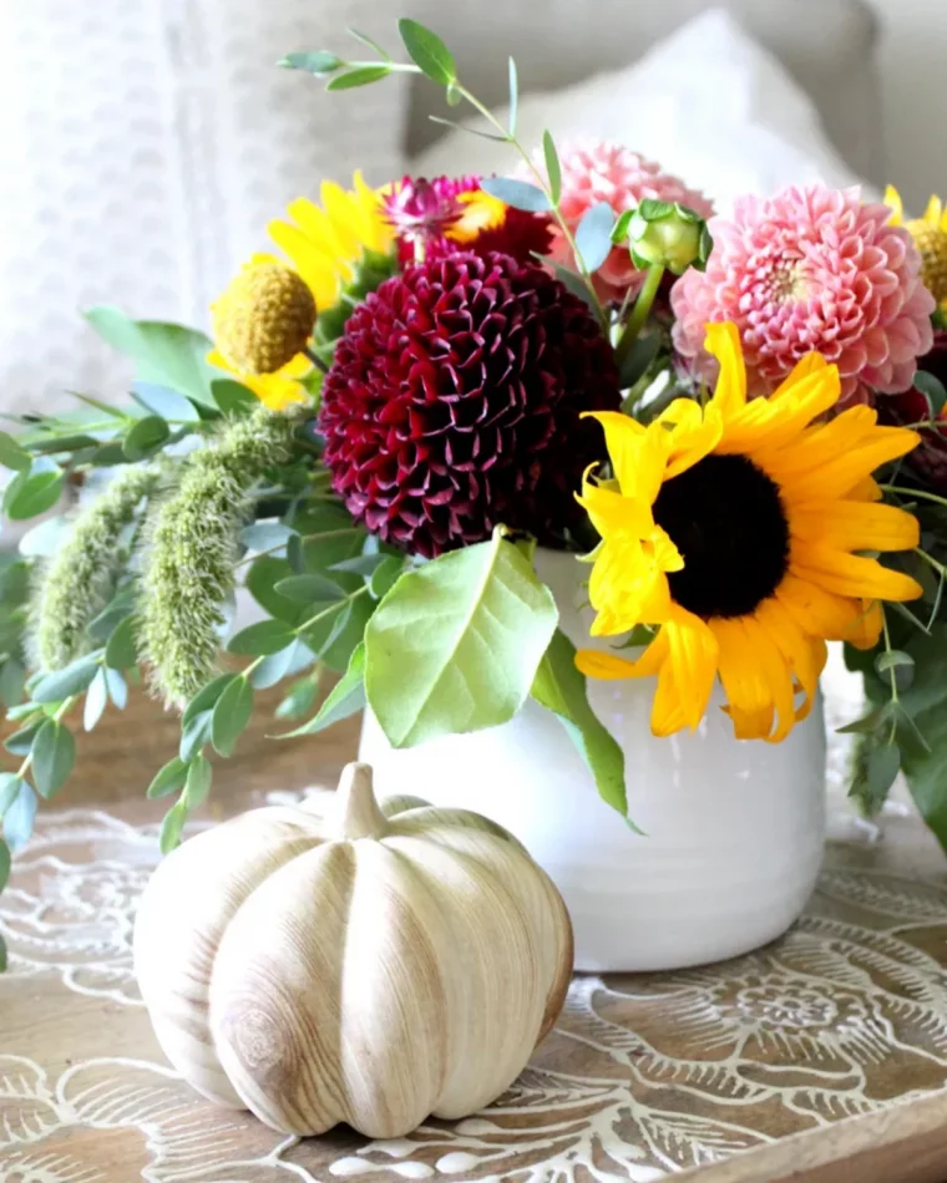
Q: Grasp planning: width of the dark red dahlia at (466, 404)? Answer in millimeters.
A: ~95 mm
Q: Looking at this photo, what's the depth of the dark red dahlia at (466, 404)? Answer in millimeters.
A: ~602 mm
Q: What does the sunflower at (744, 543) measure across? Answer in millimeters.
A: ~122 mm
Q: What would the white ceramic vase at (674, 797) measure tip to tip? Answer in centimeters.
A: ~16.2 cm
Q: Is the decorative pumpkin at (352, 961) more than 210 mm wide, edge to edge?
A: No
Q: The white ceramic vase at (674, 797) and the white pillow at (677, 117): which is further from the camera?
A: The white pillow
